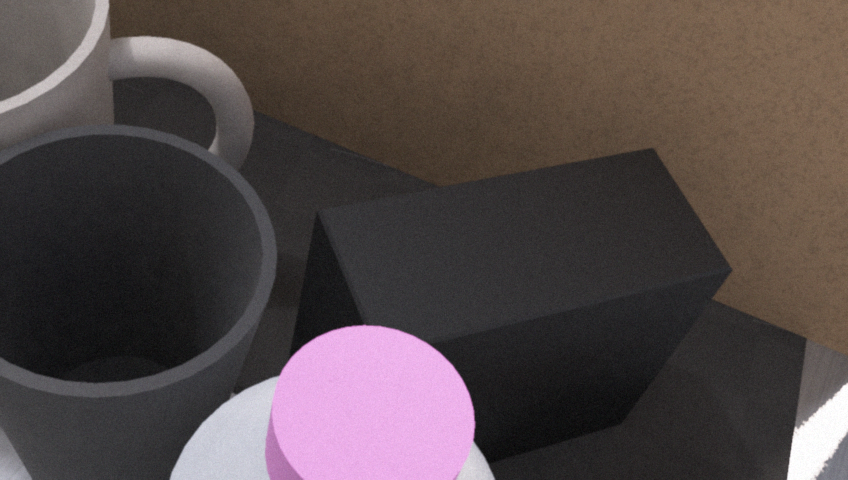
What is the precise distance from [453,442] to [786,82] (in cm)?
17.3

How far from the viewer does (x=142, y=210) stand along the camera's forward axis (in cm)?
25.5

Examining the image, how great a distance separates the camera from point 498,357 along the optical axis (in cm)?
24.3

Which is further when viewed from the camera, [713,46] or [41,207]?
[713,46]

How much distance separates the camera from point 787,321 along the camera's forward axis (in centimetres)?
34.8

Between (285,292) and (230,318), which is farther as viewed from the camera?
(285,292)

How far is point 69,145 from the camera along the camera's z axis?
236 mm

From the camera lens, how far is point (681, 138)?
1.013ft

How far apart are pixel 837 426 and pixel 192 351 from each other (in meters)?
0.198

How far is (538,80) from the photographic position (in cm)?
31.2

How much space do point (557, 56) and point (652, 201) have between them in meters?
0.063

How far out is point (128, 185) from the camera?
0.817ft

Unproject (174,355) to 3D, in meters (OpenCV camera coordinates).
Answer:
(-0.068, 0.031, 0.288)

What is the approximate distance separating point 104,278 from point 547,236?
11.2 cm

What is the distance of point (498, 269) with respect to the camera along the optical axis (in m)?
0.239

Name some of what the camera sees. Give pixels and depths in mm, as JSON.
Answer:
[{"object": "box", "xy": [525, 288], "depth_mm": 237}]

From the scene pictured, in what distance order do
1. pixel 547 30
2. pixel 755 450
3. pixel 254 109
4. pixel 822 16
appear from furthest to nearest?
pixel 254 109 > pixel 755 450 > pixel 547 30 > pixel 822 16

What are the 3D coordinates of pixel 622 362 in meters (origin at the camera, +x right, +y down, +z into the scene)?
(0.051, 0.032, 0.275)
